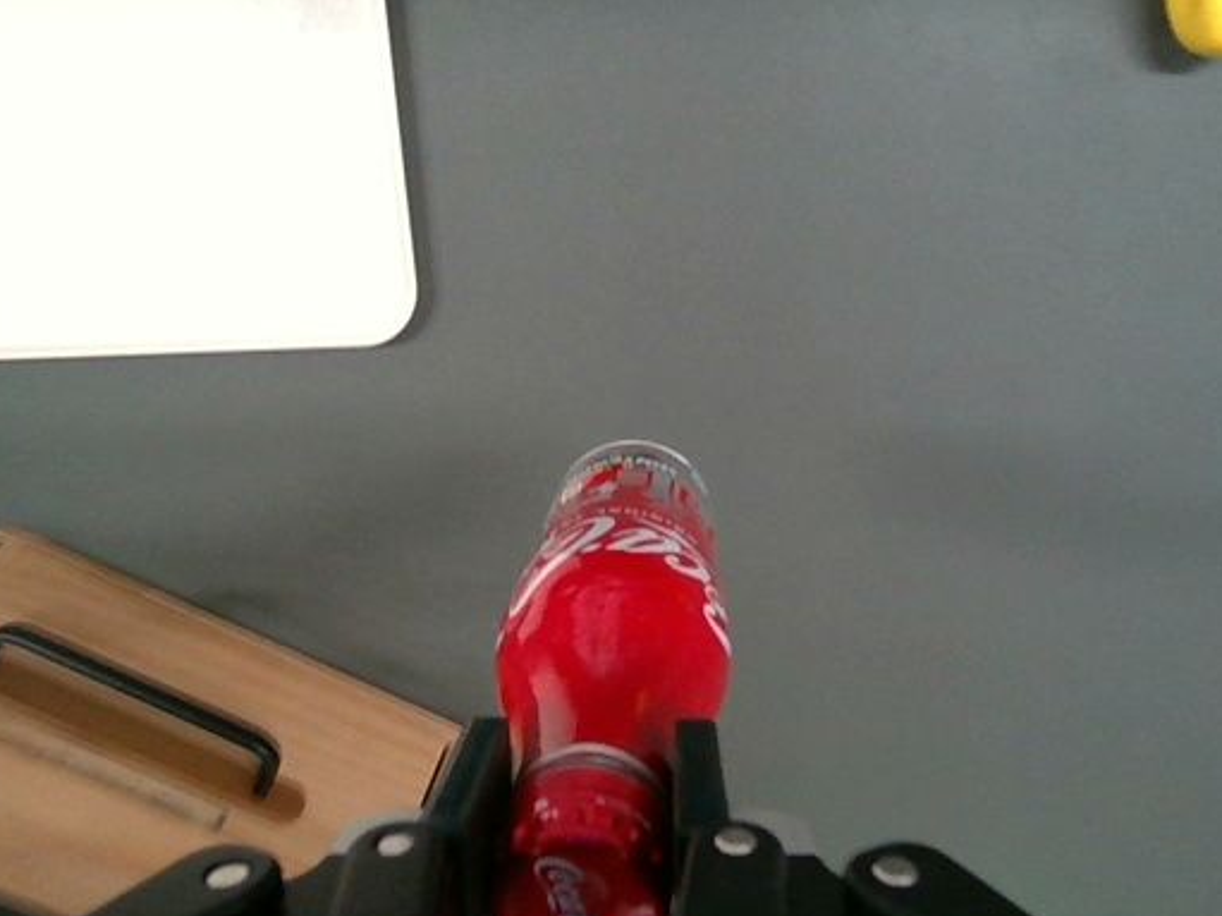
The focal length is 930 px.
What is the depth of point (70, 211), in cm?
52.2
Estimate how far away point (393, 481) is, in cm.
57.2
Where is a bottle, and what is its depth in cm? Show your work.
Pixel: (615, 627)
Edges: (503, 713), (718, 713)
Size in pixels = 718 − 503 = 215 px
Actual size ≈ 4.1 cm
Depth = focal length × actual size / size in pixels = 930 × 4.1 / 215 = 17.7 cm
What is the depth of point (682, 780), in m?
0.128
